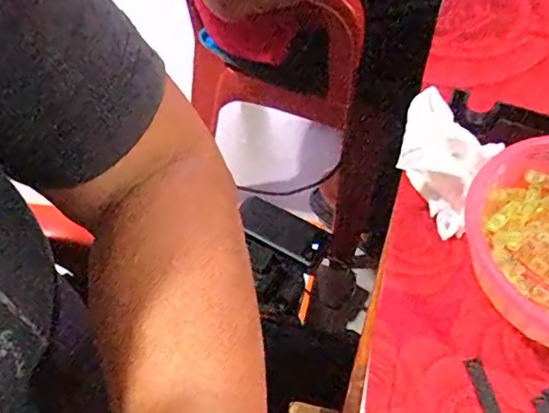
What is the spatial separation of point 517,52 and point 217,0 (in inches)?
14.01

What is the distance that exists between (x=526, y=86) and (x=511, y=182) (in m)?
0.186

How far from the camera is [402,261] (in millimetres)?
376

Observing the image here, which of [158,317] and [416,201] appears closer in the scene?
[158,317]

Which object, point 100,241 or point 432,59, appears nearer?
point 100,241

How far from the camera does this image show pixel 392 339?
0.338m

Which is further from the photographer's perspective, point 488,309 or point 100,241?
point 488,309

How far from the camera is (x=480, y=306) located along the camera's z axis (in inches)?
13.79

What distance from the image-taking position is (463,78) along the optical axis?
20.86 inches

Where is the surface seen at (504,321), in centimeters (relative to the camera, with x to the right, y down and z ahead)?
(15.4, 7.7, 34.3)

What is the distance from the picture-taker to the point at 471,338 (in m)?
0.340

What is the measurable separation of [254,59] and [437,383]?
516mm

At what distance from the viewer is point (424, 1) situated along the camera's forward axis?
1.841ft

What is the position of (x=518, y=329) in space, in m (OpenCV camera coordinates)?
(0.162, 0.082, 0.340)

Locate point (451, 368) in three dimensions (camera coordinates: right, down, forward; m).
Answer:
(0.114, 0.104, 0.327)

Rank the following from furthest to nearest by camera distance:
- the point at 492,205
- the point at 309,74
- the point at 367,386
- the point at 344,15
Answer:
the point at 309,74 → the point at 344,15 → the point at 492,205 → the point at 367,386

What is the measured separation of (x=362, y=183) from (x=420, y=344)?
0.521m

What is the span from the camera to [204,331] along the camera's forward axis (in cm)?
20.5

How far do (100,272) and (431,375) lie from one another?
213 millimetres

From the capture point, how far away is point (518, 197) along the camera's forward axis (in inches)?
15.32

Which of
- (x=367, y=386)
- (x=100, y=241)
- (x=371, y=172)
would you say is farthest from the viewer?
(x=371, y=172)

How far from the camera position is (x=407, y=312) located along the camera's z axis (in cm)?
35.0

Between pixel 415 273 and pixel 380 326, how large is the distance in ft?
0.172
